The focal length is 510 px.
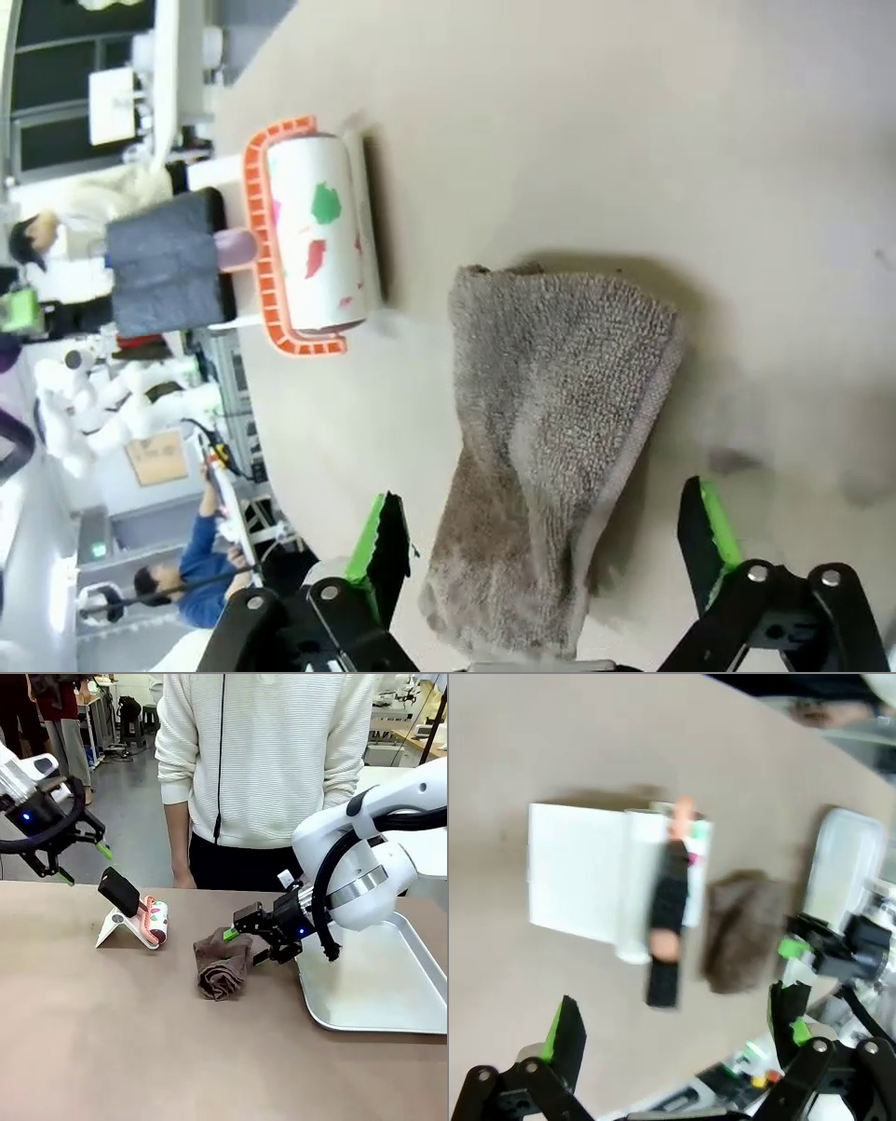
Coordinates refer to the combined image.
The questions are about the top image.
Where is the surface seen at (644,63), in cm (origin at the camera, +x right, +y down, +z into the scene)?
(6.3, -8.9, 13.2)

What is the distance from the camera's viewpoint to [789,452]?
121mm

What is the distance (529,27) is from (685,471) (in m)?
0.169

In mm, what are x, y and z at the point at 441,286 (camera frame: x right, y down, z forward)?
(0, -31, 248)

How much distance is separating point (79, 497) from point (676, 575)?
239.90 inches

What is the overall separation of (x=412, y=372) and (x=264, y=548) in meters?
2.064

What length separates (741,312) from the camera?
0.128 meters

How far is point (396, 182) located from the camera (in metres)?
0.263

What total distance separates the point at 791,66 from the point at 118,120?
15.671 feet

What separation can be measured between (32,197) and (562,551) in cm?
555.5

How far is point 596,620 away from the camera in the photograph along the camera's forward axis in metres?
0.203

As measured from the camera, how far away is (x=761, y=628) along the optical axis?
0.252 ft

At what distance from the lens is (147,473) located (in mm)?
2575

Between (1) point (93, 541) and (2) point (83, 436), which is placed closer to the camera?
(2) point (83, 436)

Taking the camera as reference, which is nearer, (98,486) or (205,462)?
(205,462)

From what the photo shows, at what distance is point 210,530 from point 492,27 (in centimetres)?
268.8

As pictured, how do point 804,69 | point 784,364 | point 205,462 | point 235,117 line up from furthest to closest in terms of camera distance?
1. point 205,462
2. point 235,117
3. point 784,364
4. point 804,69

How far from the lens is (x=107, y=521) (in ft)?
15.041

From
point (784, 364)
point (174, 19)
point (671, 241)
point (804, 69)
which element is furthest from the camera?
point (174, 19)

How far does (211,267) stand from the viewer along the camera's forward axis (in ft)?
0.889

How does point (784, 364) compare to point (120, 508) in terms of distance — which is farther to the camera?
point (120, 508)

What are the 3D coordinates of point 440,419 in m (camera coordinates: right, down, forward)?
(-0.001, 0.038, 0.276)

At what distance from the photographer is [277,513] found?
2143 millimetres
